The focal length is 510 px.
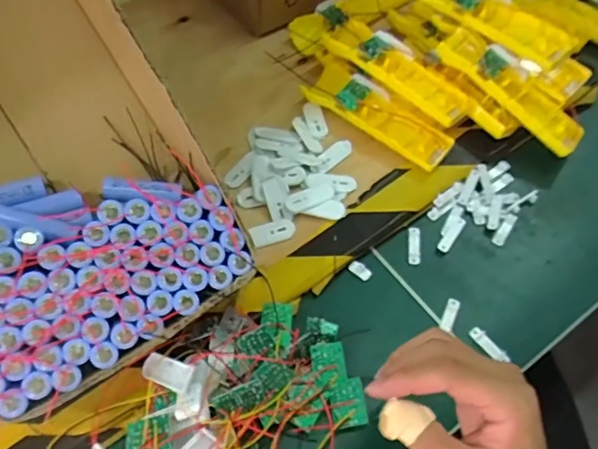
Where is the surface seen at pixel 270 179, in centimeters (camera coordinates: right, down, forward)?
(-2.7, -4.3, 48.3)

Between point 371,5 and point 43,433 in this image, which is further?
point 371,5

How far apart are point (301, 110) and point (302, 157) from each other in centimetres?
6.4

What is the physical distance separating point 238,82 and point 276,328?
0.299 metres

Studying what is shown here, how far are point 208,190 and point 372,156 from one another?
0.197 metres

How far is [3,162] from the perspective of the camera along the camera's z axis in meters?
0.421

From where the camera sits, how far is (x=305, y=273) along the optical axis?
1.458ft

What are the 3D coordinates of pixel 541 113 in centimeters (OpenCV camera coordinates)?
(24.1, -11.0, 50.9)

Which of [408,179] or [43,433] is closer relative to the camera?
[43,433]

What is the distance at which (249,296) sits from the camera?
1.424 ft

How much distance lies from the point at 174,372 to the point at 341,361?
129mm

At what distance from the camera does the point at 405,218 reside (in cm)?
47.6

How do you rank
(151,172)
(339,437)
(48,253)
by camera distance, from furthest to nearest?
(151,172) > (339,437) > (48,253)

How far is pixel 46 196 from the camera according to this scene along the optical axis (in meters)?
0.405

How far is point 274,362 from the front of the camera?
38.7 cm

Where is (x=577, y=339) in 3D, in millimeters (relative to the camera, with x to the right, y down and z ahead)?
(611, 252, 1121)

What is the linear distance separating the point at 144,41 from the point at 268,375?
43.3 cm

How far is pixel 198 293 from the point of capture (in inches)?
14.80

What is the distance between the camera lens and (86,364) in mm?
353

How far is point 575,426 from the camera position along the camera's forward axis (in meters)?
0.600

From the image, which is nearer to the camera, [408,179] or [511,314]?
[511,314]

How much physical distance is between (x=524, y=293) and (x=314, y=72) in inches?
12.87

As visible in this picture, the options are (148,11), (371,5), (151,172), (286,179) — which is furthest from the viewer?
(148,11)
